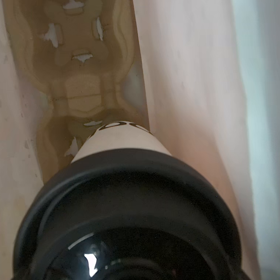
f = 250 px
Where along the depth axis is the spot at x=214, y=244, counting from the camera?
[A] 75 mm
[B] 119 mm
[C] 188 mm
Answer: [A] 75 mm
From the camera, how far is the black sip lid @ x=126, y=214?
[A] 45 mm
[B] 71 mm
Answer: [B] 71 mm
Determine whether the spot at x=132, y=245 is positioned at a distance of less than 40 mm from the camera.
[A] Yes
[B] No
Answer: [B] No
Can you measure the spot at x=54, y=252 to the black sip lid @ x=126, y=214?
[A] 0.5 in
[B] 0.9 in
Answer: [B] 0.9 in
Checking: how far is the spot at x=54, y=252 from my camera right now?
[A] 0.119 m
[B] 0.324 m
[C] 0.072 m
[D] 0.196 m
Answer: [C] 0.072 m
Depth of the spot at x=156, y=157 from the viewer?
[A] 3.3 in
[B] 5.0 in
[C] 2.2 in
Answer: [A] 3.3 in
